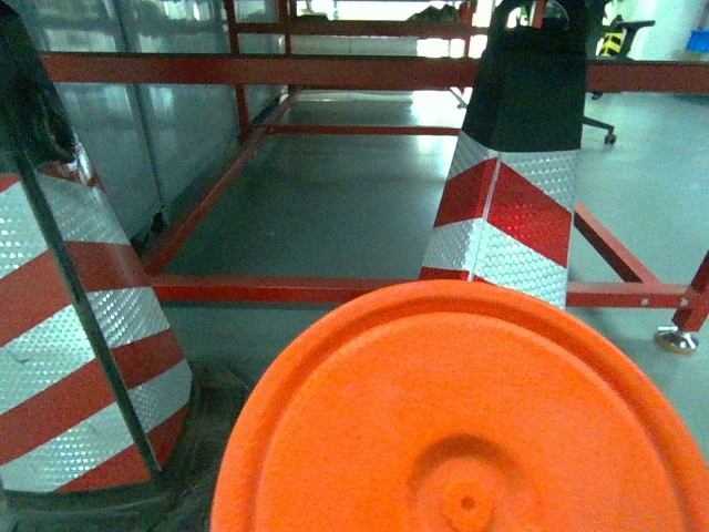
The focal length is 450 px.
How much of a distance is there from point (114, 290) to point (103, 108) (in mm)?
747

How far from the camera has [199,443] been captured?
683mm

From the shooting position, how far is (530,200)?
18.99 inches

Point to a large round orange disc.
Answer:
(465, 421)

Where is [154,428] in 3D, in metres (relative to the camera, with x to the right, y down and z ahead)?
(-0.276, 0.203, 0.590)

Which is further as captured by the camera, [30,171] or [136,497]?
[136,497]

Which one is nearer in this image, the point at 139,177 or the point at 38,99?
the point at 38,99

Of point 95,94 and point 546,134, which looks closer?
point 546,134

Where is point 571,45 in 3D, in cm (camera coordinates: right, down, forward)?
(20.6, -22.7, 43.6)

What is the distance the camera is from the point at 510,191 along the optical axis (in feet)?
1.556

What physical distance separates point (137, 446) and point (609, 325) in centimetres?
101.1

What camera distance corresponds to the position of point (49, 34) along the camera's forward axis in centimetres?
88.9

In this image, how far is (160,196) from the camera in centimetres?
135.5

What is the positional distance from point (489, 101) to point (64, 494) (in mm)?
703

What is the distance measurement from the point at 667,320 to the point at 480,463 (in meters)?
1.193

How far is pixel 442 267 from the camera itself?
1.844 ft

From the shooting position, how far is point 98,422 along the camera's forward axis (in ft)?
1.758

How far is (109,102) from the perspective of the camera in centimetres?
108.0
